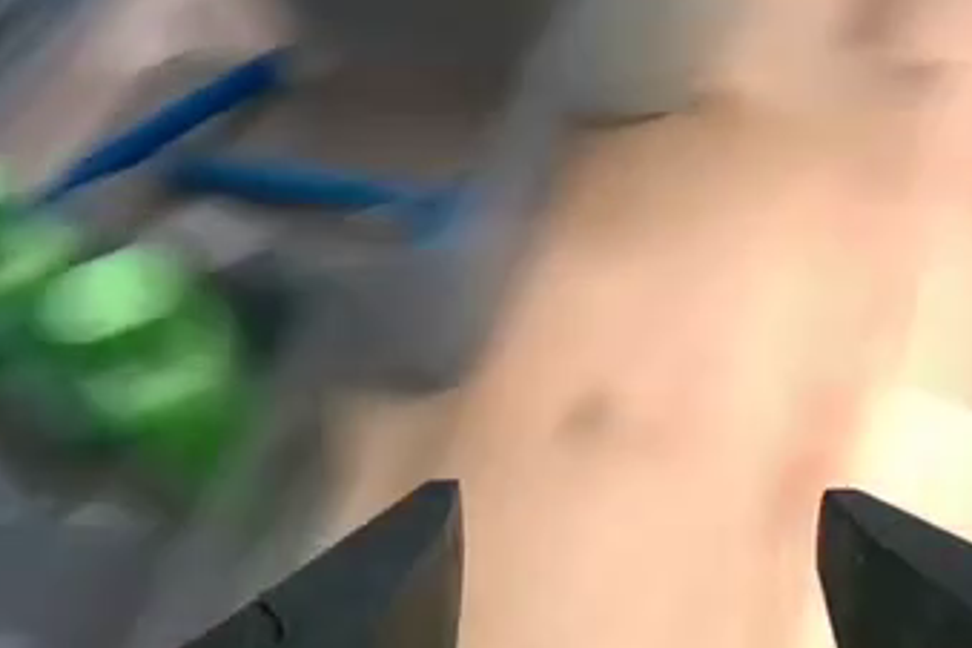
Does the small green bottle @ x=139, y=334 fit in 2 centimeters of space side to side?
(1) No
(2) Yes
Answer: 1
